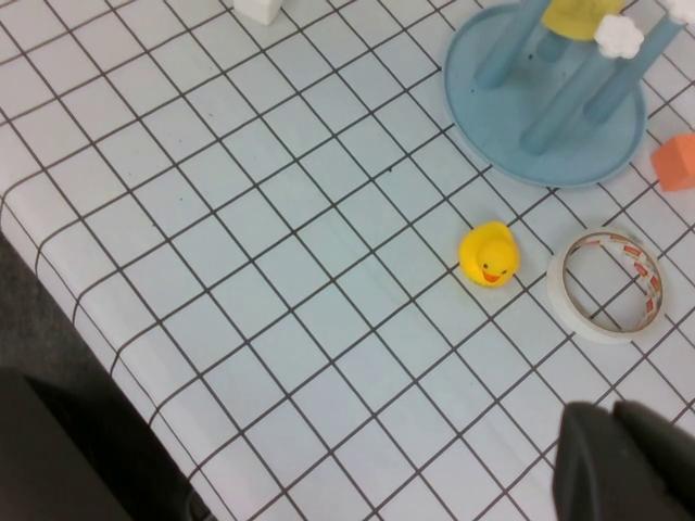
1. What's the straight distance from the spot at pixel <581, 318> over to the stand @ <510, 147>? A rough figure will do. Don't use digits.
One hundred fifty-three millimetres
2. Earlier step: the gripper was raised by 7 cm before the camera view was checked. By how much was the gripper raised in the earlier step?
The gripper was raised by 7 cm.
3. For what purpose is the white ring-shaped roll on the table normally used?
Sticking things together
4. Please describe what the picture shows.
The picture shows a table with a white, grid-patterned covering, on which there are a small yellow toy duck, a roll of tape, an orange block and a blue stand with upright posts.
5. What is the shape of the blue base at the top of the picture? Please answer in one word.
Round
